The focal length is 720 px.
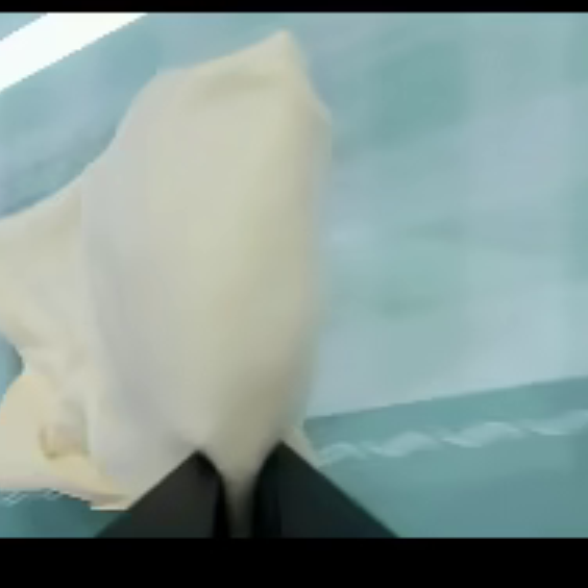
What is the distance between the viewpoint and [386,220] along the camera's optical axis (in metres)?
0.337

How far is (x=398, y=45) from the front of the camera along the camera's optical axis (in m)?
0.334

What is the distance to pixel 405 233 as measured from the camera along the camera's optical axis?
1.095 feet

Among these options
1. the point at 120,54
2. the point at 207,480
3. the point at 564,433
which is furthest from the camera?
the point at 120,54

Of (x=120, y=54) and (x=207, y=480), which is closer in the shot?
(x=207, y=480)

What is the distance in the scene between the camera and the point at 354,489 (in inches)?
13.51

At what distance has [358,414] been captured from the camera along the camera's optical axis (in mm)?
343

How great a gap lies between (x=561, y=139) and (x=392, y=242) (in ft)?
0.265

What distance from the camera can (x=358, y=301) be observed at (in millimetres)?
344

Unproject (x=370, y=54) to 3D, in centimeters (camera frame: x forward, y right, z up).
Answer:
(34.0, 3.5, 11.1)

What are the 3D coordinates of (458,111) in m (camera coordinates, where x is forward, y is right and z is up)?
(0.322, 0.071, 0.080)

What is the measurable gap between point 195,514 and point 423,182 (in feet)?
0.738

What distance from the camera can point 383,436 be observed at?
1.109 feet

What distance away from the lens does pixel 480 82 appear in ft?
1.043

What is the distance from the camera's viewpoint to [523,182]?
311 millimetres

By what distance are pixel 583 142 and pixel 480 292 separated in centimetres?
7.2

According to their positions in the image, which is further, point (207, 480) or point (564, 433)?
point (564, 433)

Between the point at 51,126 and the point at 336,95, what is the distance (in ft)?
0.615

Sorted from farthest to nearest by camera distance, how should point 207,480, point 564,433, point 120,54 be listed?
point 120,54 → point 564,433 → point 207,480

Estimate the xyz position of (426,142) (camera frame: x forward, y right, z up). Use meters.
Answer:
(0.329, 0.059, 0.068)

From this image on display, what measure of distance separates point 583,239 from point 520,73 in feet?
0.242

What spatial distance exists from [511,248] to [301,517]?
0.675 ft
